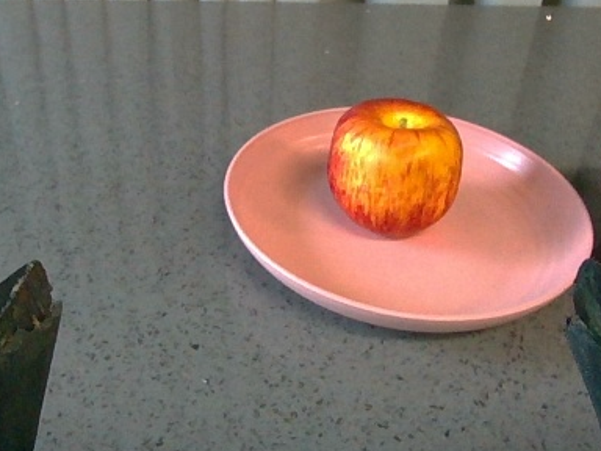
**To move the apple farther from the middle of the picture, which way would it have to go, left or right?
a) right b) left**
a) right

**Suppose I mirror this picture across its vertical axis. Would the apple then appear on the left or right?
a) right b) left**
b) left

